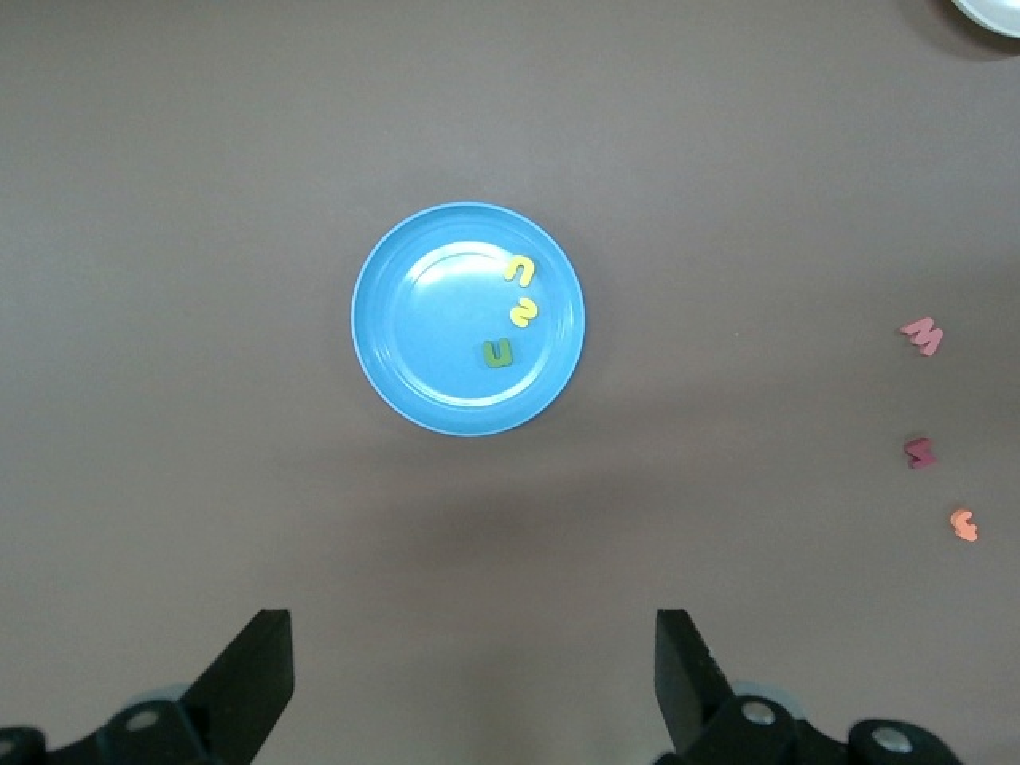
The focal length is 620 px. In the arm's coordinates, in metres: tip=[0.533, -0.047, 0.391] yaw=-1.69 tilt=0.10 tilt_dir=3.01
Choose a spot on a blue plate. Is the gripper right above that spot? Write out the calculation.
Blue plate: at (469, 303)
Spot straight below the gripper: (503, 375)
Offset right in the image ~ -0.029 m
Offset up in the image ~ 0.064 m
Image right, in the arm's axes = (cos(yaw), sin(yaw)) = (cos(-1.69), sin(-1.69)) = (-0.119, -0.993)
Image up, in the arm's axes = (-sin(yaw), cos(yaw)) = (0.993, -0.119)
Move = offset right * image right + offset up * image up = -0.029 * (-0.119, -0.993) + 0.064 * (0.993, -0.119) = (0.067, 0.021) m
Target = tip + move = (0.533, -0.047) + (0.067, 0.021) = (0.600, -0.026) m
Distance to move = sqrt(0.067**2 + 0.021**2) = 0.070 m
Lined up (within 0.02 m)? 0.070 >= 0.02, so no
